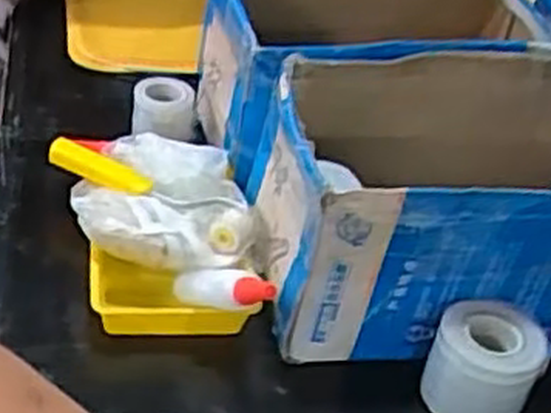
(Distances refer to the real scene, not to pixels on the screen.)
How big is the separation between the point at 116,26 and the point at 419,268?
53.1 cm

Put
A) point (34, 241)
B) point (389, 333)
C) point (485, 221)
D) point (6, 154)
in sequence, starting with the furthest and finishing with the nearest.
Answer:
point (6, 154)
point (34, 241)
point (389, 333)
point (485, 221)

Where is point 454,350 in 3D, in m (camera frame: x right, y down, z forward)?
(0.114, 0.093, 0.637)

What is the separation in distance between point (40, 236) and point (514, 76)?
38.6 cm

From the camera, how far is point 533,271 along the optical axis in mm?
656

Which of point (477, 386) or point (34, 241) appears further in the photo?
point (34, 241)

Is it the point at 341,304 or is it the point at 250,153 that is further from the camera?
the point at 250,153

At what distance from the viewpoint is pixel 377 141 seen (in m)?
0.79

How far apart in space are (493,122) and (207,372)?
0.31 m

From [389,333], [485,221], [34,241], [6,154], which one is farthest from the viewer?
[6,154]

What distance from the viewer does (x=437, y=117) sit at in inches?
30.78

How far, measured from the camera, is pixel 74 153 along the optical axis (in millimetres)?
747

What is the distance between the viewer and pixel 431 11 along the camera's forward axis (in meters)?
0.89

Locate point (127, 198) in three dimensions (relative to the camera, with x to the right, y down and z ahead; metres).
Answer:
(-0.110, -0.006, 0.708)

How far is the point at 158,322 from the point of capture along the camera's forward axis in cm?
66.2

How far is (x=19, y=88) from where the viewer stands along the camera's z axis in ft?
3.07

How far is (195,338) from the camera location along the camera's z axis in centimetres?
69.1

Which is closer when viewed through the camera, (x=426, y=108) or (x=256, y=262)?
(x=256, y=262)

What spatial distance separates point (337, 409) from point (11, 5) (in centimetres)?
61.3

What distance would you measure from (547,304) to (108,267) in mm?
306

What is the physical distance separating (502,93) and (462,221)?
0.20 meters

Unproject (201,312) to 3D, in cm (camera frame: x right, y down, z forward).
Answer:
(-5.1, 7.3, 65.9)

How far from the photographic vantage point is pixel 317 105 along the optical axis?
2.424ft
